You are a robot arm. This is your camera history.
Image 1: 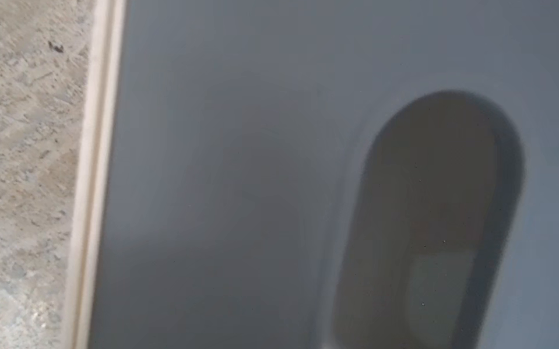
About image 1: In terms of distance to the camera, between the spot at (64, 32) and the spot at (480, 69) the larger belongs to the spot at (64, 32).
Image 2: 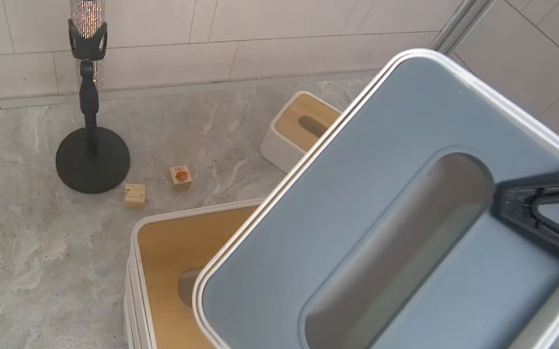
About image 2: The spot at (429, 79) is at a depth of 23.2 centimetres.
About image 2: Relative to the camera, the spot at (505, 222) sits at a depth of 23.7 centimetres.
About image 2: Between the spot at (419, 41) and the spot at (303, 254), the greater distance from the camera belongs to the spot at (419, 41).
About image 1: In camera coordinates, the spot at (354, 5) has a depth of 7.1 centimetres.
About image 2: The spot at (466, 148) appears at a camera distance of 23.4 centimetres.
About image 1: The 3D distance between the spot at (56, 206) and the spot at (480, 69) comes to 10.8 centimetres.
